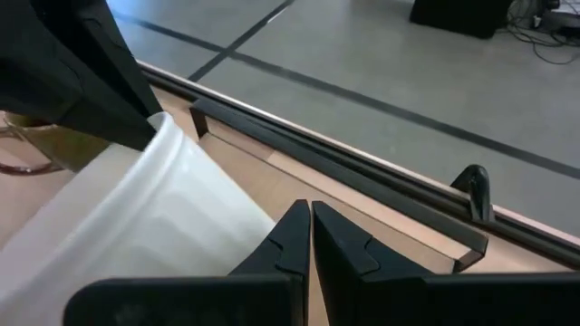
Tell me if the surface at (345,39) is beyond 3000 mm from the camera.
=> No
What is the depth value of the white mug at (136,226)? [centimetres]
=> Around 9.2 cm
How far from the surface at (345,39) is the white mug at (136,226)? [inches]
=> Around 93.5 in
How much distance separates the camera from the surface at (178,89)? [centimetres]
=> Around 48.9 cm
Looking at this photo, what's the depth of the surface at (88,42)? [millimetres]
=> Around 100 mm
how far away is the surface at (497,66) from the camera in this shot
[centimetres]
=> Around 201.7 cm
